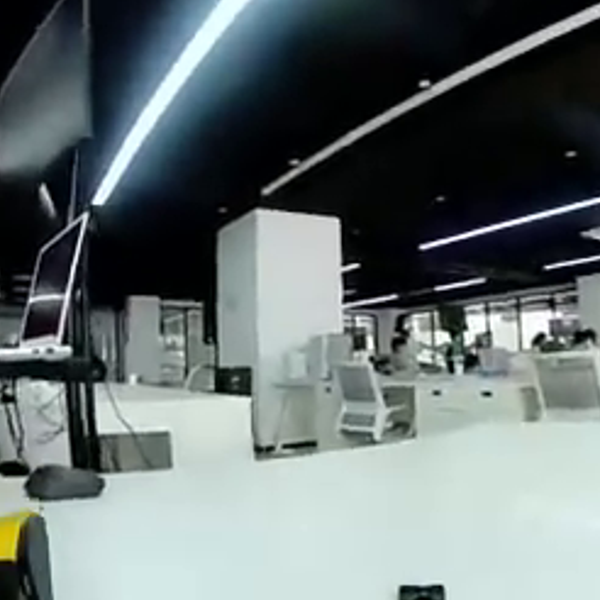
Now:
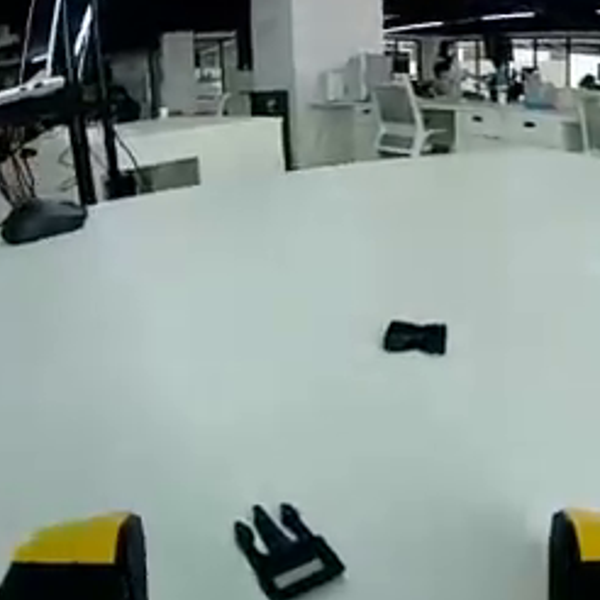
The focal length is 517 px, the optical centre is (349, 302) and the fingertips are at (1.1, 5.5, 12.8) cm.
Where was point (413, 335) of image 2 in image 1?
[419, 593]
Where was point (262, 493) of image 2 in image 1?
out of view
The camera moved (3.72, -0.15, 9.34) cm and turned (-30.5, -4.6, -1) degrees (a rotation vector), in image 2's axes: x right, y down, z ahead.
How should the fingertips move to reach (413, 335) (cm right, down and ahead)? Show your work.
Same point in image 1: (419, 593)
Lens distortion: too large to triangulate
Depth ≈ 23.3 cm
Right of the camera = (x − centre x) × depth / focal length = (413 − 349) × 23.3 / 517 = 2.9 cm
Down from the camera = (y − centre y) × depth / focal length = (335 − 302) × 23.3 / 517 = 1.5 cm
From the fingertips = (right, down, depth) − fingertips = (2.9, 1.5, 23.3) − (1.1, 5.5, 12.8) = (1.8, -4.0, 10.5) cm
Between the fingers? no
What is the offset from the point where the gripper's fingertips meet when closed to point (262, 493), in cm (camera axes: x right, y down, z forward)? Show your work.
Same point in image 1: out of view, so can't triangulate
Depth ≈ 15.1 cm
Right of the camera ≈ -2.7 cm
Down from the camera ≈ 5.9 cm
From the fingertips = (right, down, depth) − fingertips = (-2.7, 5.9, 15.1) − (1.1, 5.5, 12.8) = (-3.8, 0.4, 2.3) cm
Between the fingers? no
